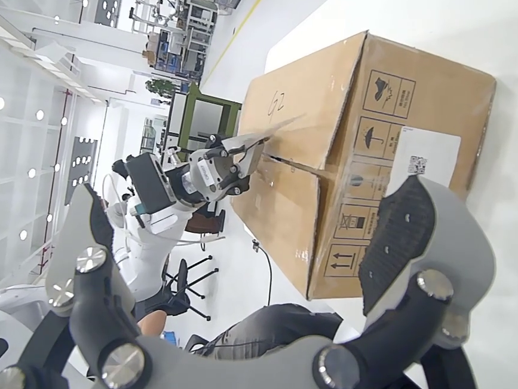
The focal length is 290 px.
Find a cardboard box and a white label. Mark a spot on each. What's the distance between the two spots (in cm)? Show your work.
Cardboard box: pixel (380, 110), depth ≈ 25.1 cm
White label: pixel (428, 154), depth ≈ 26.6 cm
Offset across the image ≈ 6.6 cm
Depth offset = 26.6 - 25.1 = 1.5 cm
Straight-line distance = sqrt(offset across the image^2 + depth offset^2) = sqrt(6.6^2 + 1.5^2) = 6.8 cm
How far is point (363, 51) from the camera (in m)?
0.240
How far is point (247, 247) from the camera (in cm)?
267.9
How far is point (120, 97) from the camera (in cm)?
632.7
